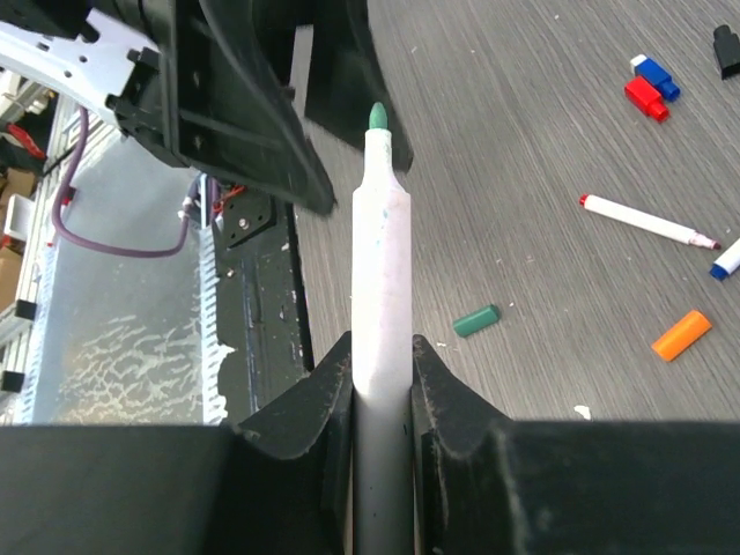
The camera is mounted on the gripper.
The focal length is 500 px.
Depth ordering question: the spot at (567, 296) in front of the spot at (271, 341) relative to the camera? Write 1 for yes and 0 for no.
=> 1
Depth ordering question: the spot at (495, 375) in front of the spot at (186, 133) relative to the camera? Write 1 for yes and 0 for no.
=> 0
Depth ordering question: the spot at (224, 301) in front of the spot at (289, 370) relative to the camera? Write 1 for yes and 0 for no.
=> 0
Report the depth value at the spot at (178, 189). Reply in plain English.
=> Approximately 65.3 cm.
